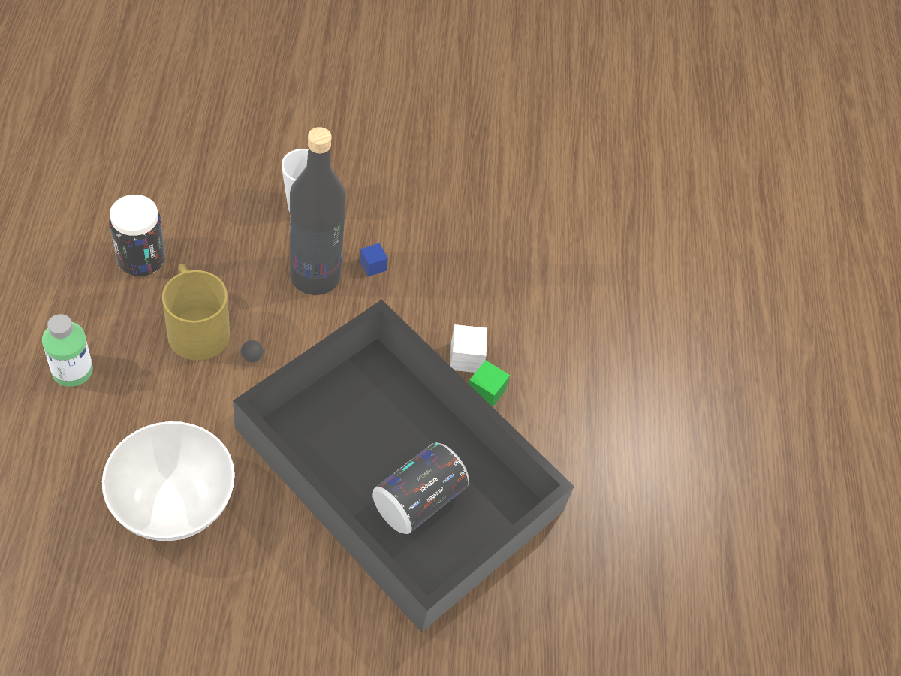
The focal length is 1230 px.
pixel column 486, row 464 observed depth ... 1.68 meters
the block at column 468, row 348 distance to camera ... 1.73 meters
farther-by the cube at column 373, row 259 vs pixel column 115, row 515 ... 0.30 meters
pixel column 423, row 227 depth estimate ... 1.90 meters
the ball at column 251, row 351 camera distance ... 1.71 meters
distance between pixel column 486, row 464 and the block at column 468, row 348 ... 0.17 meters
